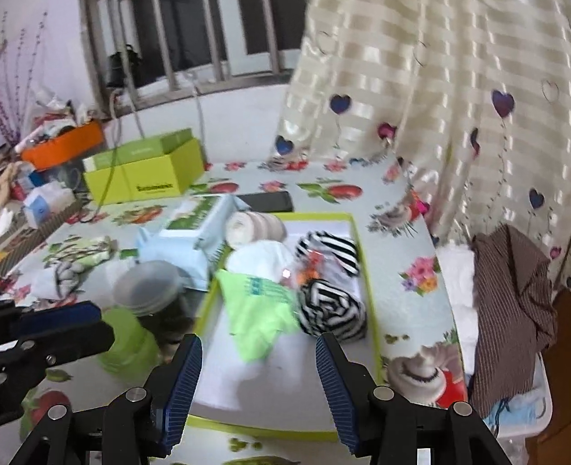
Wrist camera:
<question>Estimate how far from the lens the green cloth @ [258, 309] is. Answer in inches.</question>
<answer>Somewhere near 10.1 inches.</answer>
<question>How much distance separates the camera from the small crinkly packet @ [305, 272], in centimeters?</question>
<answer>Depth: 27.5 centimeters.</answer>
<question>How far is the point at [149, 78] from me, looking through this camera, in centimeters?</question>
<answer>Looks like 66.5 centimeters.</answer>
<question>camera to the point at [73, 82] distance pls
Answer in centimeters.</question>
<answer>Maybe 62.7 centimeters.</answer>
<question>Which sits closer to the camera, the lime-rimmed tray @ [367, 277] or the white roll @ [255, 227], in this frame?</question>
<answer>The lime-rimmed tray, I think.</answer>
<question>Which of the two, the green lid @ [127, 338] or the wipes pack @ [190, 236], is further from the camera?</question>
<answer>the wipes pack</answer>
